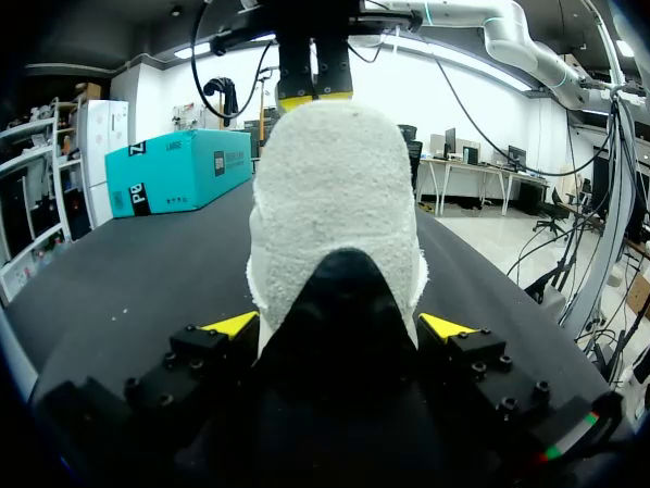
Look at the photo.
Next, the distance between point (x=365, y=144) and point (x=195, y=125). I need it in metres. 3.82 m
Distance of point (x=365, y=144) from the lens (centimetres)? 6 cm
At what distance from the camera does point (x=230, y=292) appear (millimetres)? 166 mm
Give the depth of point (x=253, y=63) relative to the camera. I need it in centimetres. 246 cm
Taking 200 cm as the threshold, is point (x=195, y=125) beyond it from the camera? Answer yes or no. yes
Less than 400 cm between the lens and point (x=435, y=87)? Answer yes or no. yes
